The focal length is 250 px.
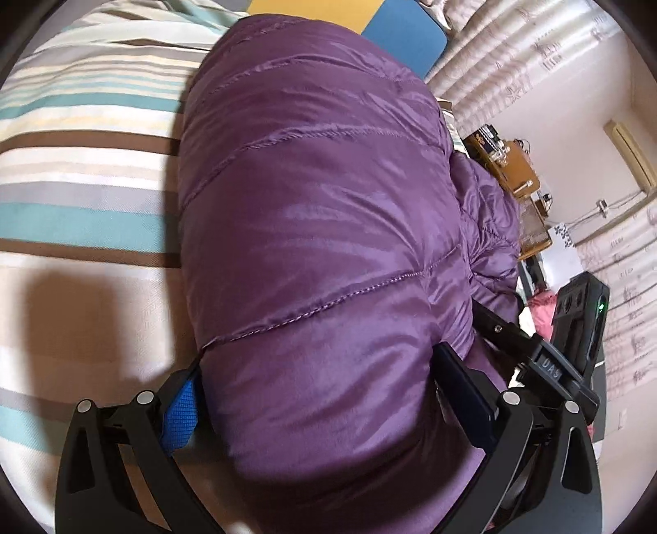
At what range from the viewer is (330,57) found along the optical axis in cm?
10.1

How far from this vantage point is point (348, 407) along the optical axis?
75 millimetres

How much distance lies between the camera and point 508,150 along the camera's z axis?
1475 mm

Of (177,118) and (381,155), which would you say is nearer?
(381,155)

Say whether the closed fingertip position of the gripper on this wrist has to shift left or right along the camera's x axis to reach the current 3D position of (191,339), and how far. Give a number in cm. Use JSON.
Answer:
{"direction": "left", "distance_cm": 6.6}

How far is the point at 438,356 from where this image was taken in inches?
3.76

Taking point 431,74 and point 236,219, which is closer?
point 236,219

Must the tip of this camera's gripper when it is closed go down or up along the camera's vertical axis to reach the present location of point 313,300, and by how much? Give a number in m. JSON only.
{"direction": "up", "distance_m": 0.027}

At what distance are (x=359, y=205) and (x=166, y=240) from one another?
0.102 m

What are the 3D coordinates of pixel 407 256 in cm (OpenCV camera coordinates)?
(3.1, -0.7, 9.7)

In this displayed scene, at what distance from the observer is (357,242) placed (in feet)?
0.287

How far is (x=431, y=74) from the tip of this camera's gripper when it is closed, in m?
1.243

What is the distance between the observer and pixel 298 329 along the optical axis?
0.255ft

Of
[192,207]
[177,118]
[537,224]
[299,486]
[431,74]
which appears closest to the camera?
[299,486]

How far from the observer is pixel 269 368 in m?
0.075

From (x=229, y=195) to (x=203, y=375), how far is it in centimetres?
7.2

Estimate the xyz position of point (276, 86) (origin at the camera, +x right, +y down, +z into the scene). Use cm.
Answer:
(-2.6, -9.1, 9.5)

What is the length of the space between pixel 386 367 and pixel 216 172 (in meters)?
0.101

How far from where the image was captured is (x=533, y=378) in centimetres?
10.6

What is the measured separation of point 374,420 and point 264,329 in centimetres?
4.9

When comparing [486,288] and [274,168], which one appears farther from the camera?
[486,288]

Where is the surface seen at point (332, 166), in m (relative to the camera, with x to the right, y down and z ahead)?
(0.001, -0.041, 0.089)

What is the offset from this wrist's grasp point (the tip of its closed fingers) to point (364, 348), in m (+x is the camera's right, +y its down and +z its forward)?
(0.012, -0.010, -0.049)

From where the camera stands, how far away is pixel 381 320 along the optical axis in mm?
85

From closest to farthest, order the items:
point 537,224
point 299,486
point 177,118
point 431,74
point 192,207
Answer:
point 299,486 < point 192,207 < point 177,118 < point 431,74 < point 537,224

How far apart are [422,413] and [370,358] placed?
0.037 meters

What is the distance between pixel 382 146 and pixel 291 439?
4.78 inches
